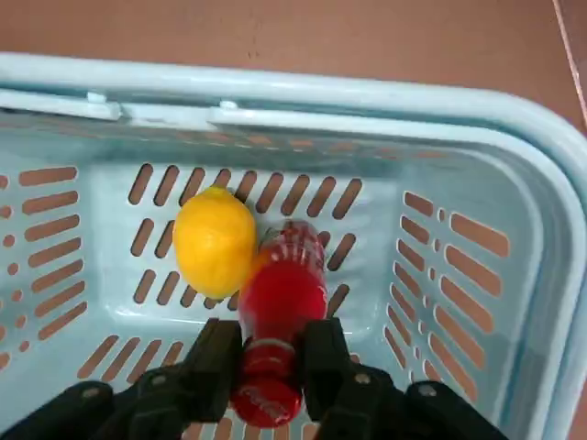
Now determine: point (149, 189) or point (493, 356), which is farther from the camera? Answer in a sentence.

That's point (149, 189).

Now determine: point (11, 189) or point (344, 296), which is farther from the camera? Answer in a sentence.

That's point (344, 296).

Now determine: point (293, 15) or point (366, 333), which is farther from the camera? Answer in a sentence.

That's point (366, 333).

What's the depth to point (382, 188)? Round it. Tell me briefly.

29 cm, roughly.

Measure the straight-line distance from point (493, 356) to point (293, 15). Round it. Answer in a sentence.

I'd say 26 cm.

